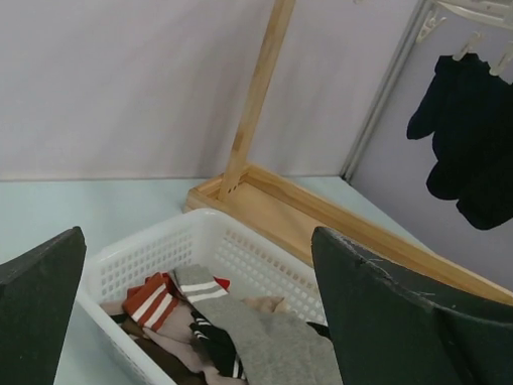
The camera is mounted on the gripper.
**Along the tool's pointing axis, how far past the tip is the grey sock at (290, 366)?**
around 4.3 centimeters

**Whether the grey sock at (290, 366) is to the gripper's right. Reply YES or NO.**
YES

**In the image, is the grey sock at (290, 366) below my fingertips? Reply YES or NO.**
YES

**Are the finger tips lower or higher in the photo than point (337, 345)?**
higher

